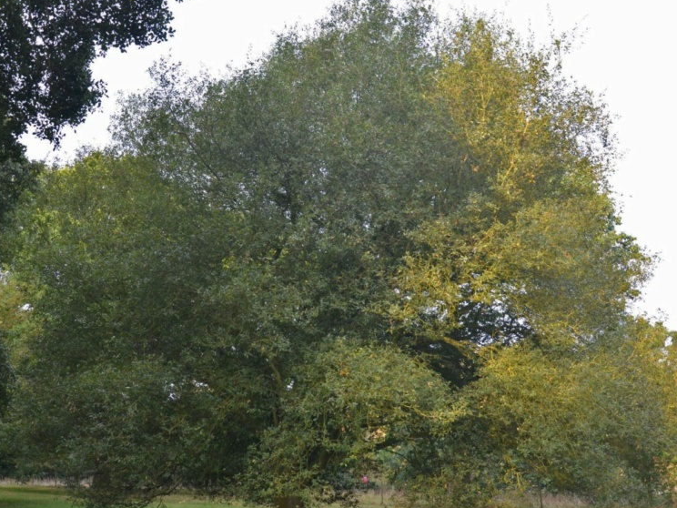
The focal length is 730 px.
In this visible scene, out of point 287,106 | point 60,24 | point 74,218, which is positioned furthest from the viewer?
point 74,218

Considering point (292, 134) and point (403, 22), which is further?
point (403, 22)

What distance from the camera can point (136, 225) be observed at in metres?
18.8

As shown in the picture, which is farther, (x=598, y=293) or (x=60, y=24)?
(x=598, y=293)

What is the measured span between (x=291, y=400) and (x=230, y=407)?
144 centimetres

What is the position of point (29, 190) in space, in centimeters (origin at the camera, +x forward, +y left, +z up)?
(1938, 815, 167)

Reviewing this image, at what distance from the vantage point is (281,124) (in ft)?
59.4

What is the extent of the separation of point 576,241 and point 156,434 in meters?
10.4

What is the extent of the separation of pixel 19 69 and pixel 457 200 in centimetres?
1037

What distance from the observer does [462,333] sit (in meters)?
18.5

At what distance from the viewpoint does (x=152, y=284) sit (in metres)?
17.2

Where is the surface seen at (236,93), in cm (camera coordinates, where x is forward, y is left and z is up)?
(1845, 257, 403)

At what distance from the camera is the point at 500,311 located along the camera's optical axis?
1862cm

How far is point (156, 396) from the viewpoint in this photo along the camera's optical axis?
16.3 meters

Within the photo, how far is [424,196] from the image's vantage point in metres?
18.3

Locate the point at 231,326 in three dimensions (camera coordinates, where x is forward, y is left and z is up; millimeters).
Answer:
(16127, 2359, -1597)

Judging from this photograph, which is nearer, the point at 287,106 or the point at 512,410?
the point at 512,410

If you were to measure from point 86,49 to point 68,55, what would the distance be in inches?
13.3

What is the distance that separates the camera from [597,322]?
1765 centimetres

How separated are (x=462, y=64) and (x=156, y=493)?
1307 centimetres

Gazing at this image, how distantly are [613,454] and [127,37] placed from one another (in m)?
14.2

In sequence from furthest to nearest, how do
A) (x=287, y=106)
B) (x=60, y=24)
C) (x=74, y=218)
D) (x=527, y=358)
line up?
(x=74, y=218) → (x=287, y=106) → (x=527, y=358) → (x=60, y=24)

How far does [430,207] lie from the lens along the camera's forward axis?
57.5ft
